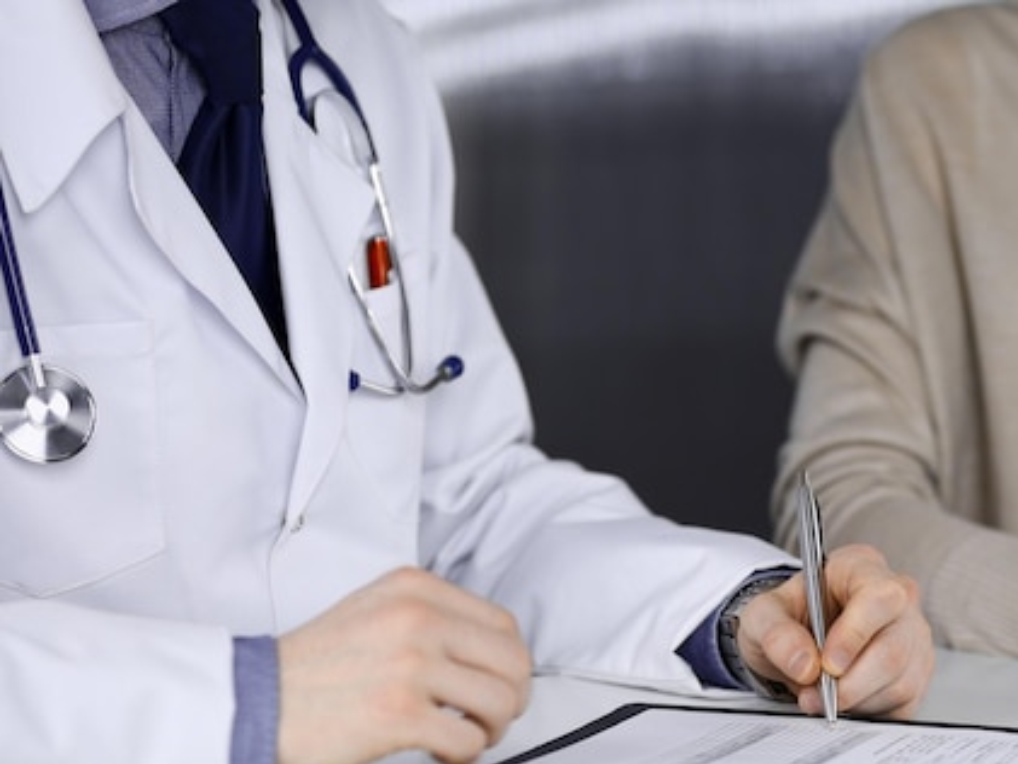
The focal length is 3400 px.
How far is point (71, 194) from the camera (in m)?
1.65
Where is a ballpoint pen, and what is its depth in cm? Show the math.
Position in the image: (816, 583)
Opposite edges: (804, 475), (830, 724)
Size in pixels = √((830 − 804)² + (724 − 475)²) = 250 px
Physical size ≈ 11.7 cm
Distance from the camera = focal length × physical size ÷ size in pixels = 3400 × 11.7 ÷ 250 = 159.1 cm
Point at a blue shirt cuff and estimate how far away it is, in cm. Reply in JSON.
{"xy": [255, 716], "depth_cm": 144.3}
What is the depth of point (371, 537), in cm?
176.3
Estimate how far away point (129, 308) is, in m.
1.65
